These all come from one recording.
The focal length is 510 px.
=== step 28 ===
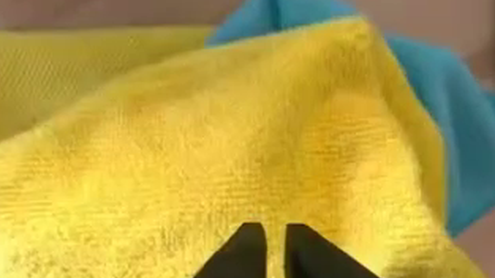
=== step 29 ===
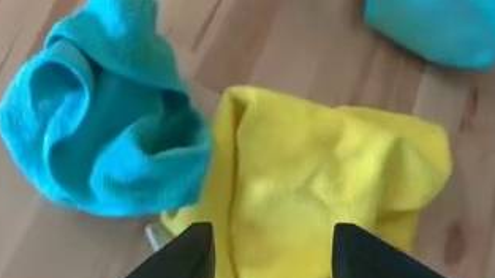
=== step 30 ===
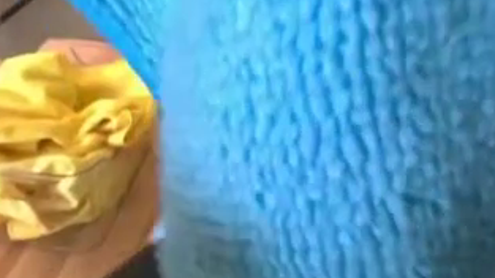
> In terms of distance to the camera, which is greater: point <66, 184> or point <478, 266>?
Point <66, 184>.
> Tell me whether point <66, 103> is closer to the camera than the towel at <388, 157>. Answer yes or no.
No.
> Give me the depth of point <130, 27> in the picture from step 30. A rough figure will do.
0.09 metres.
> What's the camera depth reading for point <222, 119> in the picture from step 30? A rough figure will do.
0.06 metres.
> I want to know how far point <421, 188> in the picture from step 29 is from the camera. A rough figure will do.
0.36 metres.
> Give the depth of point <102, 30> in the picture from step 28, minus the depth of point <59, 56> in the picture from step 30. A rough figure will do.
-0.32 metres.
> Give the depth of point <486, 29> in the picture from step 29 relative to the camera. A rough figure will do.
0.42 metres.
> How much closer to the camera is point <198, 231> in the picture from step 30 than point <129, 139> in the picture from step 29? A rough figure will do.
0.21 metres.
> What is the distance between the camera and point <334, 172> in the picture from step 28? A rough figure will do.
0.15 metres.
